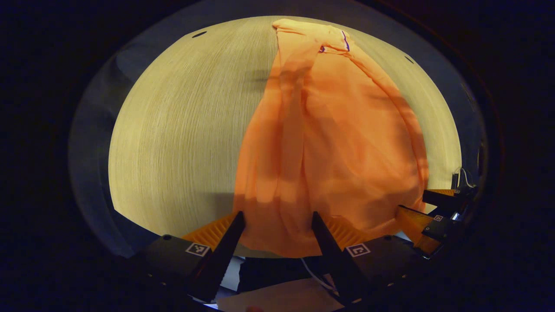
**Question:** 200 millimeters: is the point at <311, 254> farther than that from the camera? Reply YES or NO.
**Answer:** NO

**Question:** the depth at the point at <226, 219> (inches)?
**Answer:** 4.1 inches

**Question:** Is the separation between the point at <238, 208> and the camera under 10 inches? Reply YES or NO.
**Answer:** YES

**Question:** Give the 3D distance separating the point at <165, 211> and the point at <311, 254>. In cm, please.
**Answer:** 19.4 centimeters

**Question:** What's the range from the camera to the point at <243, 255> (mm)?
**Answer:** 124 millimeters

